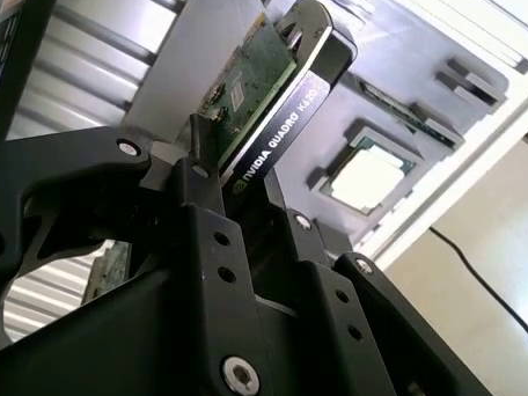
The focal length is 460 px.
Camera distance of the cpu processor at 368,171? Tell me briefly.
About 327 millimeters.
